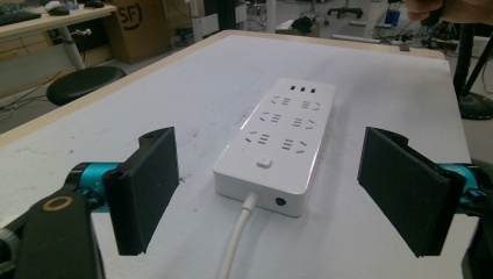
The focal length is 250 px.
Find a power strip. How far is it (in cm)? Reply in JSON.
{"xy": [264, 165], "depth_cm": 22.5}
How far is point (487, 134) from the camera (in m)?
1.384
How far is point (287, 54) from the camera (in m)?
0.554
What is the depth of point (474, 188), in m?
0.070
